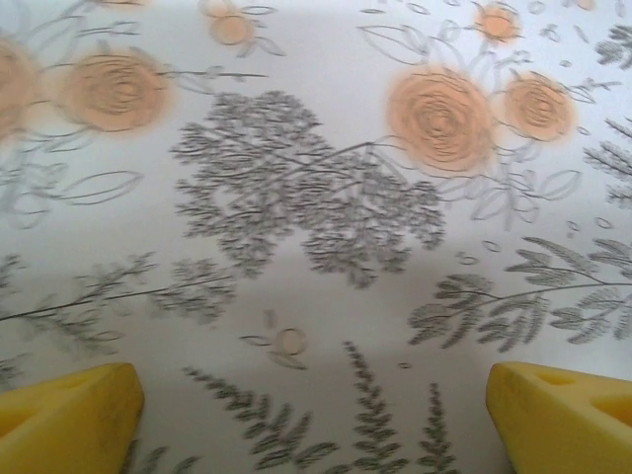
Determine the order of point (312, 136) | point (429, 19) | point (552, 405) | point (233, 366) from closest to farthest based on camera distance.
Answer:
1. point (552, 405)
2. point (233, 366)
3. point (312, 136)
4. point (429, 19)

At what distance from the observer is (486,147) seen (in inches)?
5.34

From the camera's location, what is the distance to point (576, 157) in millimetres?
143

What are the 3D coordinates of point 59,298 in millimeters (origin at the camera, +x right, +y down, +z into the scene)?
(-67, 16, 98)

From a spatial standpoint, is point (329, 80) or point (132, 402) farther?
point (329, 80)

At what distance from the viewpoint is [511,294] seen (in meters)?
0.123

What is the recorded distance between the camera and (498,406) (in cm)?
9.5

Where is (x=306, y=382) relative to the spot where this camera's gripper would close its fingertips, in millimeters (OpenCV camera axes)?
(-5, 5, 11)

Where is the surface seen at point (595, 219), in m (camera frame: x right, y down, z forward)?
(0.100, -0.006, 0.137)

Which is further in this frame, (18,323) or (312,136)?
(312,136)

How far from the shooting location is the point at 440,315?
117mm

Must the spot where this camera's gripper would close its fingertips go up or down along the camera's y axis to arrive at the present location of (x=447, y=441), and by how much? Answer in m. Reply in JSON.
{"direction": "down", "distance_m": 0.023}

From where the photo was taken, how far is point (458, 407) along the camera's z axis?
0.111 metres

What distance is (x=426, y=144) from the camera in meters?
0.131

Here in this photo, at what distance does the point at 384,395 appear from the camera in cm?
10.8

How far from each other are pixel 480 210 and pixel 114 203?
0.113m

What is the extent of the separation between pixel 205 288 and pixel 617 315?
135mm

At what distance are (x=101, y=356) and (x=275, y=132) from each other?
7.9 cm

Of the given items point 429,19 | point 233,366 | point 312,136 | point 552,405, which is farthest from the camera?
point 429,19

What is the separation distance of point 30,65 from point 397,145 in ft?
0.373

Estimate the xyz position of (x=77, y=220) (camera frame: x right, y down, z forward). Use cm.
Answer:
(-6.6, -0.5, 10.3)

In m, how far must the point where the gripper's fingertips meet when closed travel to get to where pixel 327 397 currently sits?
0.014

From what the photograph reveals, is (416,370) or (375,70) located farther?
(375,70)

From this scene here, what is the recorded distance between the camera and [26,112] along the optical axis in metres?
0.108

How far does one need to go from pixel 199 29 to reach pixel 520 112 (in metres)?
0.118

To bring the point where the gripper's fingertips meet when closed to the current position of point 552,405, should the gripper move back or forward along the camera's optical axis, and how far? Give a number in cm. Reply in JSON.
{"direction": "back", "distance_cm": 1.7}

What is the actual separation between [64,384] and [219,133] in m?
0.077
